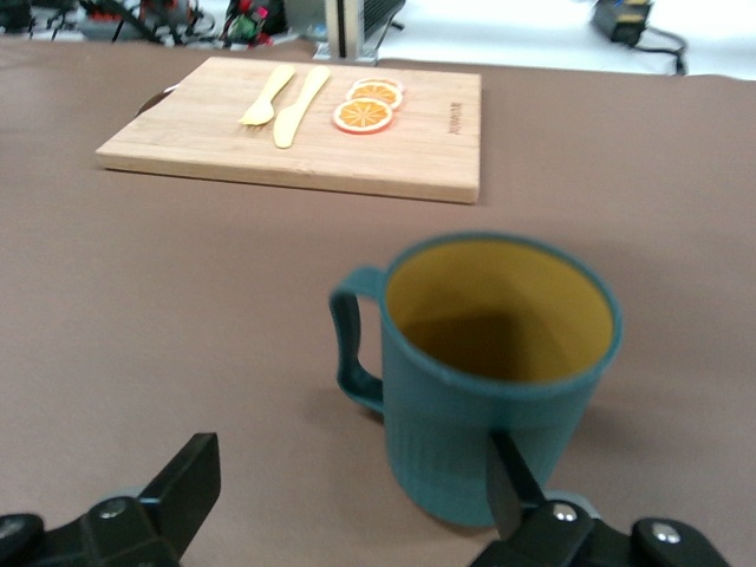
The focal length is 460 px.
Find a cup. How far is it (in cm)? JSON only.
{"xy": [502, 330], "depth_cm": 19.5}
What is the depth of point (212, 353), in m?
0.262
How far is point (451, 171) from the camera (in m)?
0.372
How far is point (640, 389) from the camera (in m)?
0.247
